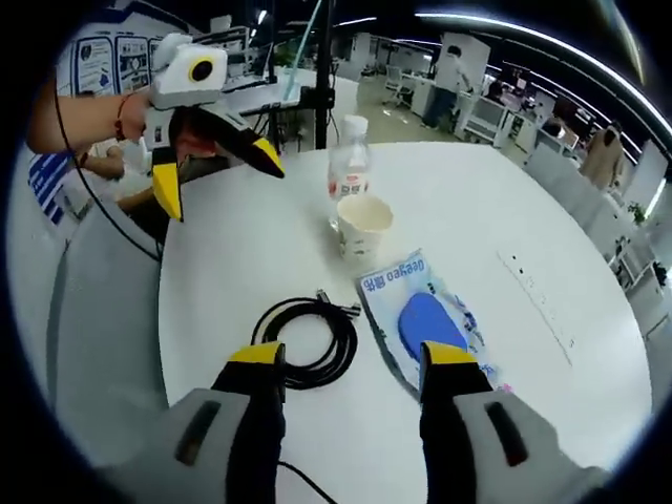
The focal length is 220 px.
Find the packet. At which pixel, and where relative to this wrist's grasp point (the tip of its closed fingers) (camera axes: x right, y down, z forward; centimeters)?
(425, 320), offset (8.5, 3.9, 12.4)

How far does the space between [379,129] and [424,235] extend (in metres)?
2.85

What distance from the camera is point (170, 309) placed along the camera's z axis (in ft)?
0.76

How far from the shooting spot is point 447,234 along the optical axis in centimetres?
37.4

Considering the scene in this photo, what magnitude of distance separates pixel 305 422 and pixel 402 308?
0.18 m

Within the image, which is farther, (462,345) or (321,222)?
(321,222)

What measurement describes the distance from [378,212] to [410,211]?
14.7 cm

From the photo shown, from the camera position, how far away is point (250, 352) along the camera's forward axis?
0.09 metres

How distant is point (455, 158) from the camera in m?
0.62

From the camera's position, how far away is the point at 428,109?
9.936 feet

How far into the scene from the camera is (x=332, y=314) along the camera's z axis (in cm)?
24.6

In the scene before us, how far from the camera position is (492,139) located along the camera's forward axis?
2.02 m

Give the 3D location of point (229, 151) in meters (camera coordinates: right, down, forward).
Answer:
(-0.127, -0.099, 0.196)

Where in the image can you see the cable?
[305, 341]

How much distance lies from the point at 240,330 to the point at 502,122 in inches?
115.58

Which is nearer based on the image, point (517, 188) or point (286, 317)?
point (286, 317)

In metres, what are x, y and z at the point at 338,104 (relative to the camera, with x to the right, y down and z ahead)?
(-0.087, -1.257, 1.697)

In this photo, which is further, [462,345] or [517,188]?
[517,188]

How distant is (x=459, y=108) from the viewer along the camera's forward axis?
2674 mm
